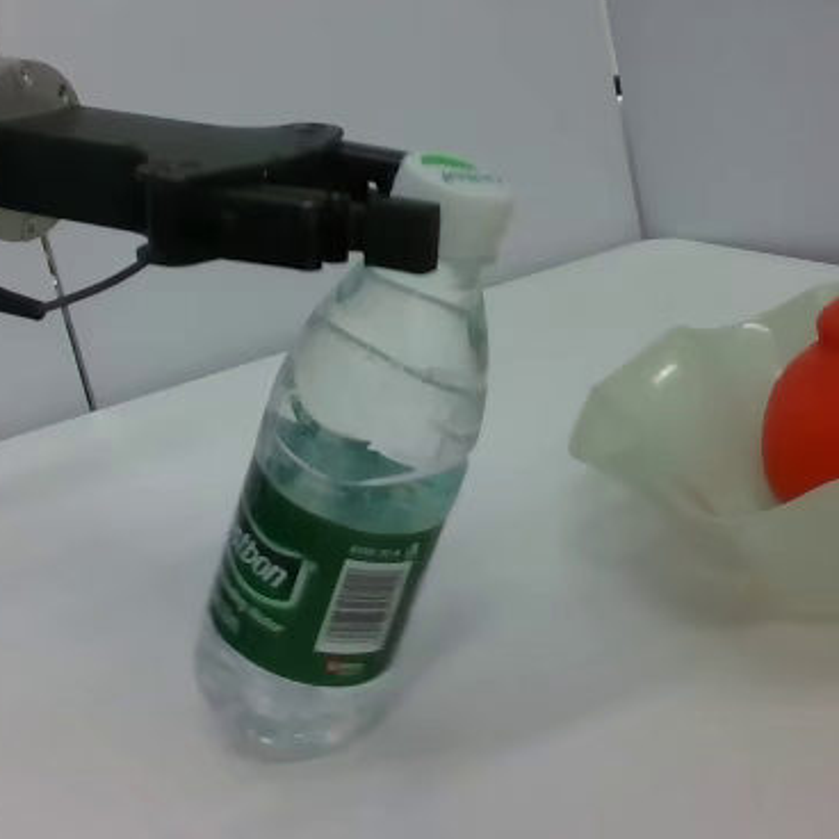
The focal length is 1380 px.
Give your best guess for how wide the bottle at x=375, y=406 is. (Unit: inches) 2 in
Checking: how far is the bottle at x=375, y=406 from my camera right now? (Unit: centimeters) 37 cm
